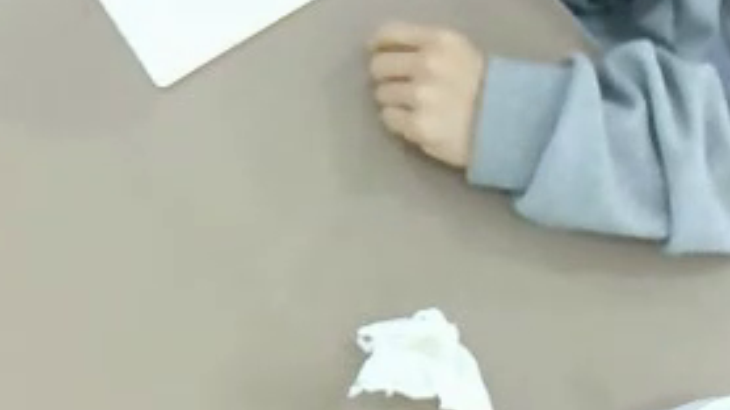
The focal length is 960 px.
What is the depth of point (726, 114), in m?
0.57
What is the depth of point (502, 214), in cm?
61.7
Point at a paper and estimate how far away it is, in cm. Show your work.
Location: (418, 358)
Endpoints: (358, 342), (482, 376)
Apparent size = sqrt((482 - 358)^2 + (376 - 342)^2) = 129 px
Physical size: about 7.9 cm
Depth = focal length * physical size / apparent size = 960 * 7.9 / 129 = 58.8 cm
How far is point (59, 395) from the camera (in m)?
0.58
